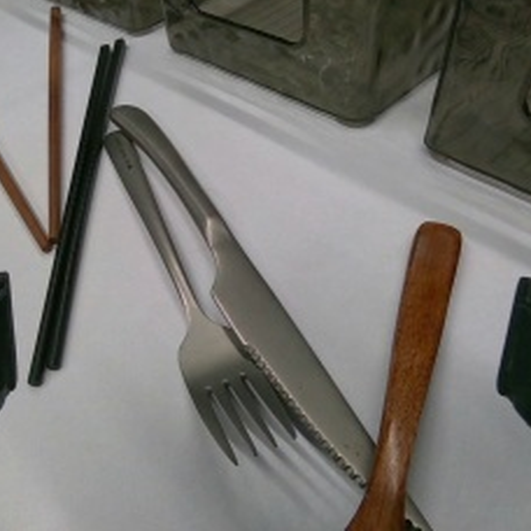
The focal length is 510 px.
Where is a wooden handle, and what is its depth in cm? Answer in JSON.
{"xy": [432, 262], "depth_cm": 17.6}
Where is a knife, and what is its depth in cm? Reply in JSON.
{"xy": [275, 345], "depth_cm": 16.6}
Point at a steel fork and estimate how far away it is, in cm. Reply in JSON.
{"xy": [227, 383], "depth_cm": 16.1}
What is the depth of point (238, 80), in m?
0.28
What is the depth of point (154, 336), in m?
0.18
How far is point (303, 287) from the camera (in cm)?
18.4
